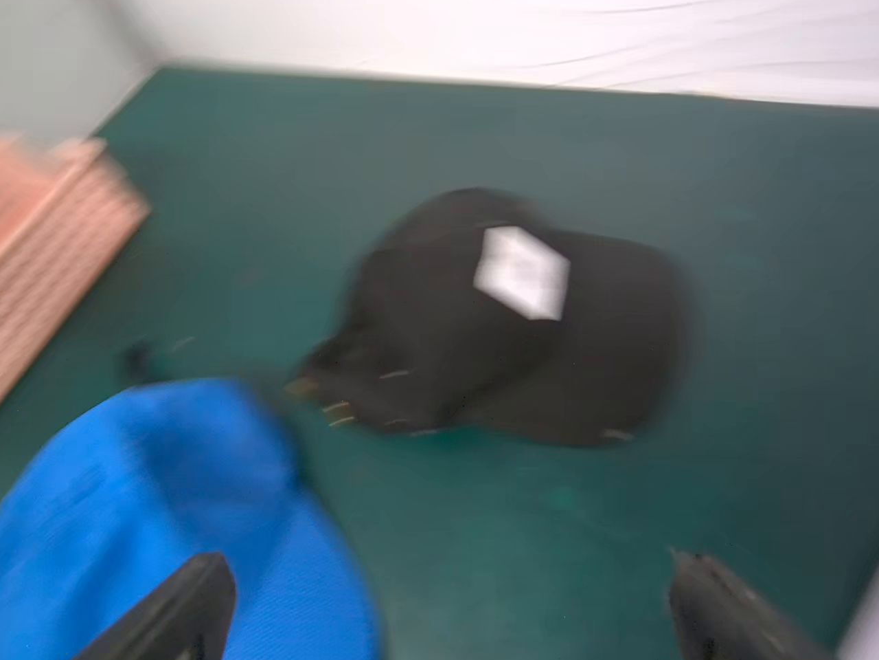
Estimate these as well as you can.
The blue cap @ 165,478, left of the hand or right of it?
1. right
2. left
2.
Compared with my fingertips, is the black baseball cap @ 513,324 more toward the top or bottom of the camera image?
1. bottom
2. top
2.
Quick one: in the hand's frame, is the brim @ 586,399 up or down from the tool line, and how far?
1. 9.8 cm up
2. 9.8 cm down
2.
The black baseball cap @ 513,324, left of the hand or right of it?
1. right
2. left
1.
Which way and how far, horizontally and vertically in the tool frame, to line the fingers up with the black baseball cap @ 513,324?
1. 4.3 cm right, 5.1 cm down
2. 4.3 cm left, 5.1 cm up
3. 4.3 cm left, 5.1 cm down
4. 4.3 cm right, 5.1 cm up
1.
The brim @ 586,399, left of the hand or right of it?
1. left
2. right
2.
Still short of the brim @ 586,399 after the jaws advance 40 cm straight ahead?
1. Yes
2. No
2.
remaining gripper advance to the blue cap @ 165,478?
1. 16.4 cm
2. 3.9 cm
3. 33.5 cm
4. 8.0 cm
1.
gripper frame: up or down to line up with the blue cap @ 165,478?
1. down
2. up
1.
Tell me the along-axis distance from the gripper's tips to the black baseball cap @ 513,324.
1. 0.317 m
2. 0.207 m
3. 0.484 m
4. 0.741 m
2.
